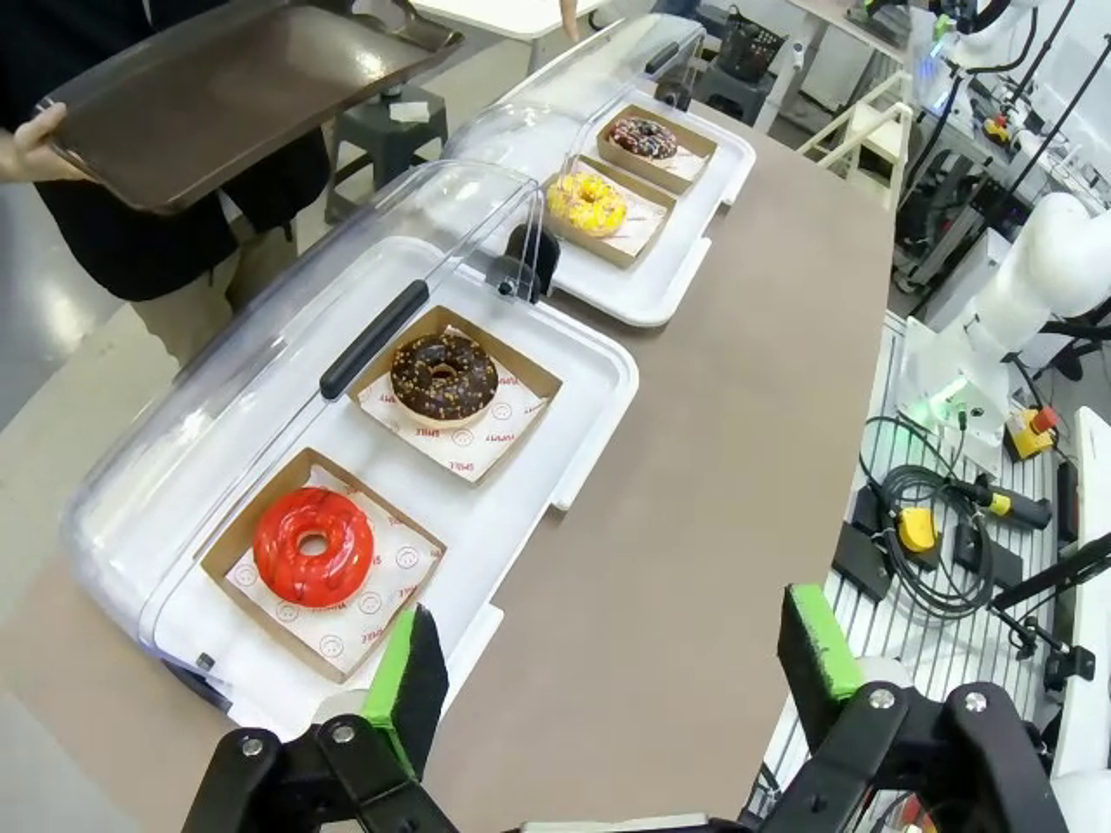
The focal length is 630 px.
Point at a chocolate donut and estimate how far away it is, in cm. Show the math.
Pixel: (441, 373)
Opposite edges: (391, 379), (497, 379)
Span in the image = 497 - 391 = 106 px
True span: about 9.1 cm
Distance from the camera = focal length * true span / span in the image = 630 * 9.1 / 106 = 54.1 cm
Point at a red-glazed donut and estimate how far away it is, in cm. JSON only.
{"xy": [325, 580], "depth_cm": 42.1}
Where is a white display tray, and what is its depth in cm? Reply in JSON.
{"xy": [483, 521], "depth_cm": 50.2}
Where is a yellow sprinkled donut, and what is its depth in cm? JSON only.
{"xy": [580, 198], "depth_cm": 69.3}
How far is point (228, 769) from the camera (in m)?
0.081
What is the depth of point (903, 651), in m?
0.670
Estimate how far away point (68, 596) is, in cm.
39.3
